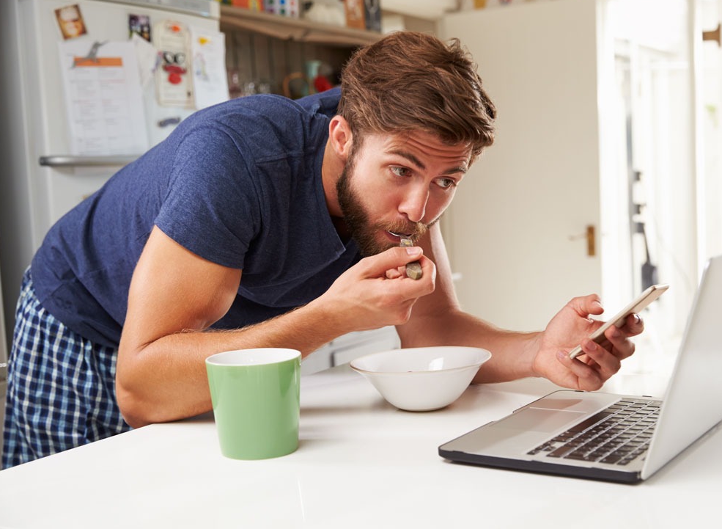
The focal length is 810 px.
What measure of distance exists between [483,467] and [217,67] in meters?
2.05

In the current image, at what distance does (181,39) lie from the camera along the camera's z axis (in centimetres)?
243

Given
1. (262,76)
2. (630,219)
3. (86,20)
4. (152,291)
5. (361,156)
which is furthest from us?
(630,219)

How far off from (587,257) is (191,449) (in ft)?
10.5

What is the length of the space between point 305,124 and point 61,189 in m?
1.13

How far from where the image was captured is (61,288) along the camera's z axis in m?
1.37

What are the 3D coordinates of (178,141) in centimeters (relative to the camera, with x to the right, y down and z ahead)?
(-27, -18, 120)

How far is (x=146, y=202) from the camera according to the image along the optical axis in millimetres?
1235

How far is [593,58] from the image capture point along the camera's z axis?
12.3 ft

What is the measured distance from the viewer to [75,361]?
1.37m

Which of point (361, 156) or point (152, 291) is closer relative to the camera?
point (152, 291)

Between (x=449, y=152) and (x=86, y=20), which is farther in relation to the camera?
(x=86, y=20)

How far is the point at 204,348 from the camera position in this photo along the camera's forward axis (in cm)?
101

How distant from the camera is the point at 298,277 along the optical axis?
1316mm

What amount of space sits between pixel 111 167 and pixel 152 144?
0.53 ft

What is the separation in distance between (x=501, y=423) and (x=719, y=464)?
224 millimetres

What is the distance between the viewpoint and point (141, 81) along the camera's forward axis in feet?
7.57

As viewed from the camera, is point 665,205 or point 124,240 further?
point 665,205

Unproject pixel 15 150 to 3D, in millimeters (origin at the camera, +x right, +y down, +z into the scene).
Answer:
(-936, -310, 2185)

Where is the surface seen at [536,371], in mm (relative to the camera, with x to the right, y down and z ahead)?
(246, 150, 1131)

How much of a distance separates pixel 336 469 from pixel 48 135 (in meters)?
1.65

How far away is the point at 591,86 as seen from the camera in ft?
12.3

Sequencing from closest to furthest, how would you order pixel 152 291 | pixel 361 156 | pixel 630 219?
pixel 152 291, pixel 361 156, pixel 630 219
